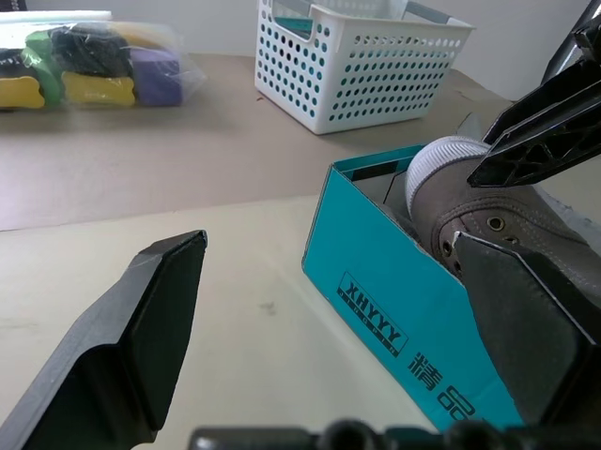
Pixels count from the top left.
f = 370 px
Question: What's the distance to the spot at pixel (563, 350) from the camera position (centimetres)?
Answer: Approx. 6.4 cm

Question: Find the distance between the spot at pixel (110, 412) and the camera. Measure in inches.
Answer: Approx. 2.5 in

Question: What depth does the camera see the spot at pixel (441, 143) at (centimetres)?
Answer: Approx. 19.6 cm

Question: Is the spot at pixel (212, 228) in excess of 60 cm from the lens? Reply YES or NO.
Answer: NO

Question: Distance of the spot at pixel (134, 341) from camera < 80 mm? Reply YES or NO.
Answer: YES

